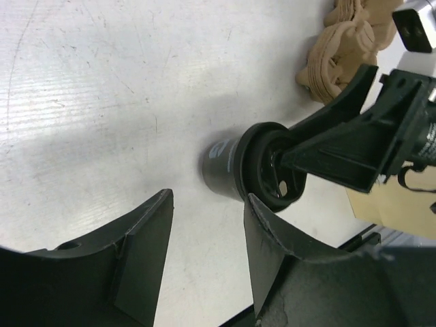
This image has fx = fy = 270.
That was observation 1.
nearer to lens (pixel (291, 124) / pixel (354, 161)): pixel (354, 161)
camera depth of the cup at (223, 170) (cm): 26.3
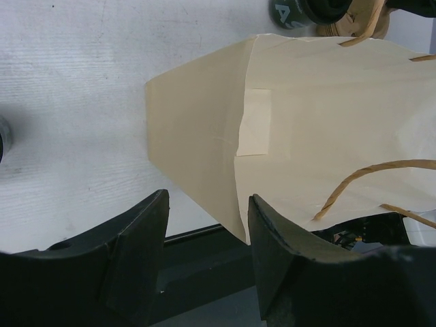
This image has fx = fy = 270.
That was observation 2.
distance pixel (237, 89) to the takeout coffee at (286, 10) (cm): 31.1
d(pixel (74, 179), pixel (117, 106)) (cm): 11.2
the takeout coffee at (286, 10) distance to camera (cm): 38.1
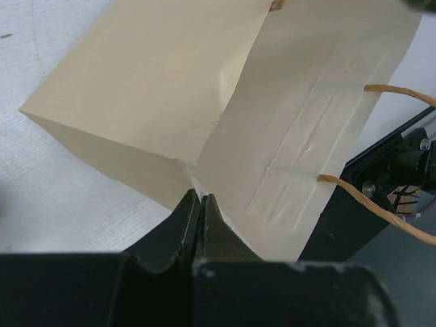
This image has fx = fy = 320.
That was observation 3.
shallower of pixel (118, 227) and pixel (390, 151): pixel (118, 227)
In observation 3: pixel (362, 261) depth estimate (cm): 55.7
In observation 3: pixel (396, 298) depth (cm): 59.5
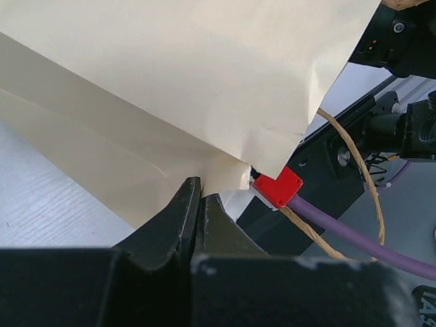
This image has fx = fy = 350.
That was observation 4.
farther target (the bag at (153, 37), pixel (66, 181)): pixel (66, 181)
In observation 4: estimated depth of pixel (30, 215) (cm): 30.7
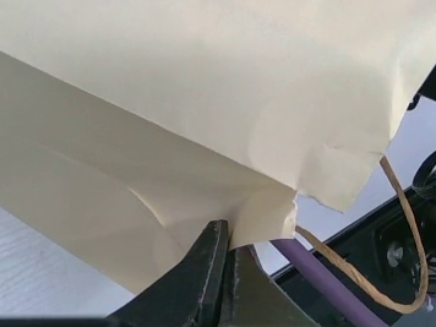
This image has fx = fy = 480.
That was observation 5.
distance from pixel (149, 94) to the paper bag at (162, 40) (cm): 1.5
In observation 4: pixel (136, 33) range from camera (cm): 12.9
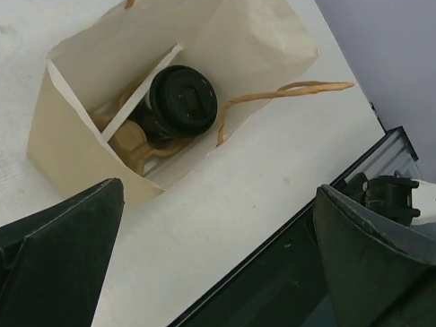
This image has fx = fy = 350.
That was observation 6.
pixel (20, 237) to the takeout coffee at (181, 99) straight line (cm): 34.1
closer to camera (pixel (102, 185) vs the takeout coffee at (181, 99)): pixel (102, 185)
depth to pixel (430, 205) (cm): 52.8
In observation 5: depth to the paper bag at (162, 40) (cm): 13.4
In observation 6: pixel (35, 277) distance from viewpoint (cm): 8.7
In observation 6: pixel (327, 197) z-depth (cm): 12.9
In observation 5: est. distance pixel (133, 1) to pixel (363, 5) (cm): 6.6
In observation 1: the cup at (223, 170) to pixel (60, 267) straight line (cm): 22.1
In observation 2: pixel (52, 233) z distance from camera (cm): 35.4
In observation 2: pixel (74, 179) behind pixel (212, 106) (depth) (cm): 17.8
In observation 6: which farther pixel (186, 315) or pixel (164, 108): pixel (186, 315)
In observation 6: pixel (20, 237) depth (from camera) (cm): 8.7
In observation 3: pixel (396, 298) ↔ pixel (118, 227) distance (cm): 53.1
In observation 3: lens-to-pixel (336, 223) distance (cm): 53.0
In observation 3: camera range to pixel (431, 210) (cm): 62.9
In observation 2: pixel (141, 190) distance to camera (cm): 39.3
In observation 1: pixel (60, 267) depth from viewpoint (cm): 4.6
